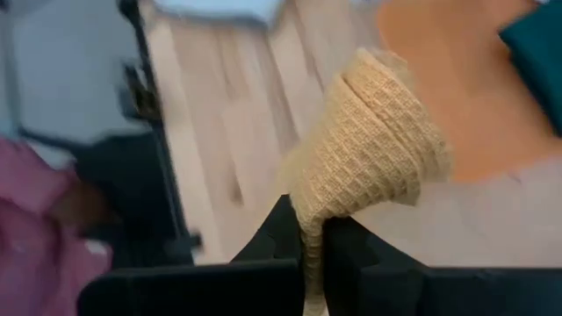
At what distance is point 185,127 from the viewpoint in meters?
0.393

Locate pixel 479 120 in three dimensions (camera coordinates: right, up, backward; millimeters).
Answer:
(202, 41, -287)

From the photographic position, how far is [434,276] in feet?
0.115

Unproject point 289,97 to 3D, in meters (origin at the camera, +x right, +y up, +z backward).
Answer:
(0.009, 0.078, -0.350)

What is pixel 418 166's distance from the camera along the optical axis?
0.267ft

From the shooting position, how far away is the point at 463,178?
0.290 meters

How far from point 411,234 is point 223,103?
27.8cm

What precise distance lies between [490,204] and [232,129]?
0.301m

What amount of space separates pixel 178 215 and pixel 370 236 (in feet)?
1.199

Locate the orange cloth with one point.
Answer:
(313,230)

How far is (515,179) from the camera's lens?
0.277 m

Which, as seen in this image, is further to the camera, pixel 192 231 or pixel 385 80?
pixel 192 231

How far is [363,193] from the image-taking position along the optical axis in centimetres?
8.1

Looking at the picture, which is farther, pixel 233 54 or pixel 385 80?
pixel 233 54

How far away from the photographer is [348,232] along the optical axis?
0.244 feet

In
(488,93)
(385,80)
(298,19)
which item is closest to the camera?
(385,80)

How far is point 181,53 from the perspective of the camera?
0.402 metres

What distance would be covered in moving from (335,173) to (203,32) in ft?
1.254
